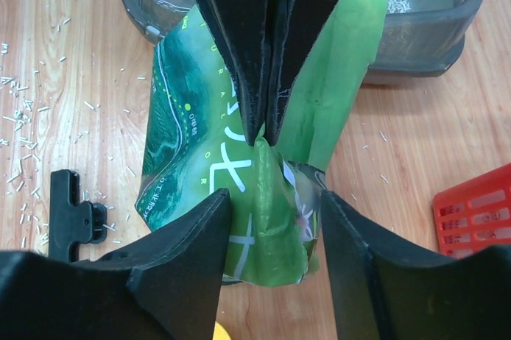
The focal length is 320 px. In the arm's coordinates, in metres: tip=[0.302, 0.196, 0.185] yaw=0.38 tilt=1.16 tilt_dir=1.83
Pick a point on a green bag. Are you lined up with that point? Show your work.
Green bag: at (200, 159)
Going straight down, the gripper lands at: (264, 199)
Gap right in the picture ≈ -0.031 m
Gap up in the picture ≈ 0.023 m
Picture right, in the arm's axes = (cos(yaw), sin(yaw)) = (cos(0.38), sin(0.38)) = (0.929, 0.371)
Picture up, in the arm's axes = (-sin(yaw), cos(yaw)) = (-0.371, 0.929)
Move = gap right × picture right + gap up × picture up = -0.031 × (0.929, 0.371) + 0.023 × (-0.371, 0.929) = (-0.037, 0.010) m
Goal = tip + move = (0.302, 0.196) + (-0.037, 0.010) = (0.265, 0.206) m
Distance to move = √((-0.037)² + 0.010²) = 0.038 m
Lined up (within 0.02 m)? 0.038 ≥ 0.02, so no
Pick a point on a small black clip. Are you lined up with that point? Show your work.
Small black clip: at (76, 218)
Going straight down, the gripper lands at: (264, 199)
Gap right in the picture ≈ -0.131 m
Gap up in the picture ≈ 0.003 m
Picture right, in the arm's axes = (cos(yaw), sin(yaw)) = (cos(0.38), sin(0.38)) = (0.929, 0.371)
Picture up, in the arm's axes = (-sin(yaw), cos(yaw)) = (-0.371, 0.929)
Move = gap right × picture right + gap up × picture up = -0.131 × (0.929, 0.371) + 0.003 × (-0.371, 0.929) = (-0.123, -0.046) m
Goal = tip + move = (0.302, 0.196) + (-0.123, -0.046) = (0.179, 0.150) m
Distance to move = √((-0.123)² + (-0.046)²) = 0.131 m
Lined up (within 0.02 m)? 0.131 ≥ 0.02, so no
